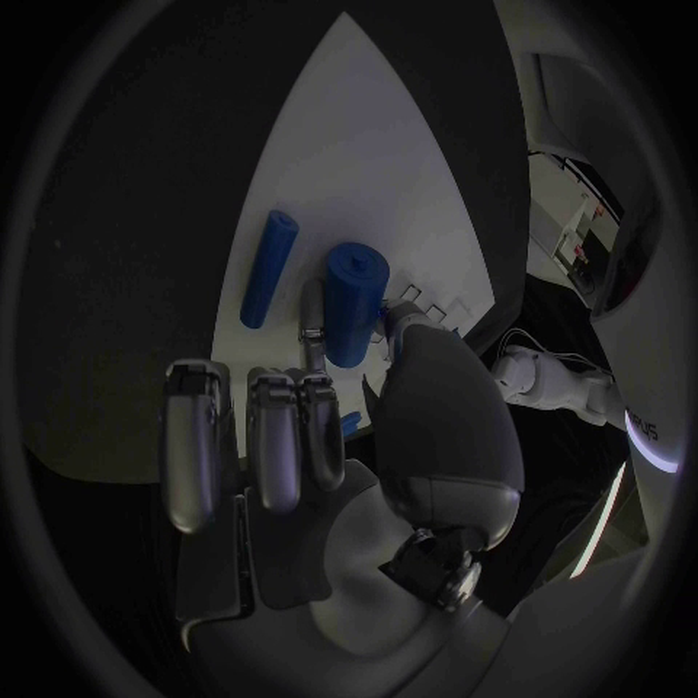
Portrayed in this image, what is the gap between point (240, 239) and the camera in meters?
0.079

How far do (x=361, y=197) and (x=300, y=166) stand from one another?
35 millimetres

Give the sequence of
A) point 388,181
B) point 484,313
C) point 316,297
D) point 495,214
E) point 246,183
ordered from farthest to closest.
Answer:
point 484,313 → point 495,214 → point 316,297 → point 388,181 → point 246,183

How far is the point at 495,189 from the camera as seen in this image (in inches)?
4.64

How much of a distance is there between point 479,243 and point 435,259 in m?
0.065

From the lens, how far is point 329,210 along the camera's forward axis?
0.089m

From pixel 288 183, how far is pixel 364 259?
47 millimetres

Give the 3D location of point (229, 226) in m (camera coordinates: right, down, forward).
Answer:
(-0.054, -0.046, 0.076)

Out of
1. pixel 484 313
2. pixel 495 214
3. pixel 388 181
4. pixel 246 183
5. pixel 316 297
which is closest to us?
pixel 246 183

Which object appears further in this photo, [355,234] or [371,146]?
[355,234]

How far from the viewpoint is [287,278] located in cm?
10.6

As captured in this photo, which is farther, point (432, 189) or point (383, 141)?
point (432, 189)

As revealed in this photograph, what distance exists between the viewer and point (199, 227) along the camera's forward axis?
0.227 ft

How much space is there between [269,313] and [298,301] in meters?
0.019

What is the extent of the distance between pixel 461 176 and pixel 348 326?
11.6 centimetres

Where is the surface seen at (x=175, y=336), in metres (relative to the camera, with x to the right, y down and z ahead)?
(-0.108, -0.006, 0.097)

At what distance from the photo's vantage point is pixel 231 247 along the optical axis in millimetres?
81

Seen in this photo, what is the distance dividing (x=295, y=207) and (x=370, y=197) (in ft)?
0.129

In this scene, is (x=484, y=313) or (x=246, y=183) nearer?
(x=246, y=183)

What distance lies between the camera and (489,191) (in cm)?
11.7

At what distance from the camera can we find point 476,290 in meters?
0.223

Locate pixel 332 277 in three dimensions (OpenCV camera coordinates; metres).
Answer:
(-0.006, -0.029, 0.096)

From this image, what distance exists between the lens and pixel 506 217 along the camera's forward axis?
0.148 m
